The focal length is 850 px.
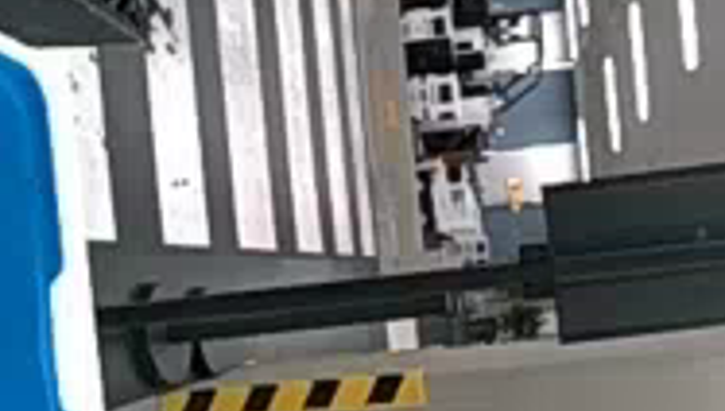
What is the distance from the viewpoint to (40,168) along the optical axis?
0.52 meters

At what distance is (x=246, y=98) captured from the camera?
12.274 feet

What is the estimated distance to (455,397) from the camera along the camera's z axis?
239.9cm

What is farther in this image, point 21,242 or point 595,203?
point 595,203

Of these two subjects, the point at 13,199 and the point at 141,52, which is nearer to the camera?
the point at 13,199

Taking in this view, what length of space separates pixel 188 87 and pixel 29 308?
269.5cm

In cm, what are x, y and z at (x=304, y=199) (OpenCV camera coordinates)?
(-29.2, -2.1, 454.3)

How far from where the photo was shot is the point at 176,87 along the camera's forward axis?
301.2 cm

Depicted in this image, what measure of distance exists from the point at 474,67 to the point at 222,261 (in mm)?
7165

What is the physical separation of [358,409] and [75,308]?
1.86 meters

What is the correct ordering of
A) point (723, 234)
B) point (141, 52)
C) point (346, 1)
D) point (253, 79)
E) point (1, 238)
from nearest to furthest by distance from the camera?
point (1, 238)
point (723, 234)
point (141, 52)
point (253, 79)
point (346, 1)

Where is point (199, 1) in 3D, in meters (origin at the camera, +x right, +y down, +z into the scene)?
(-0.600, -0.760, 3.352)

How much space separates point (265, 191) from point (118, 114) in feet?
4.48

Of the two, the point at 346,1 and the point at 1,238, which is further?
the point at 346,1

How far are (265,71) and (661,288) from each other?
2.77m

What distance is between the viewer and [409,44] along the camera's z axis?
959.2 centimetres

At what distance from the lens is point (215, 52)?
3.44 m

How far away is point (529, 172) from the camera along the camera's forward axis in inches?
404.54

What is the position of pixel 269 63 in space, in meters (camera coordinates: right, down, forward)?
(-0.427, -0.665, 4.172)

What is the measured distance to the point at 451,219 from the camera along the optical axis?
9732 mm

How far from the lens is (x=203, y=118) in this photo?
3.23 meters

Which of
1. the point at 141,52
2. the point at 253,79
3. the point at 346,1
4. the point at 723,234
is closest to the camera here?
the point at 723,234

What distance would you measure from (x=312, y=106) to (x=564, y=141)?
599.6 cm
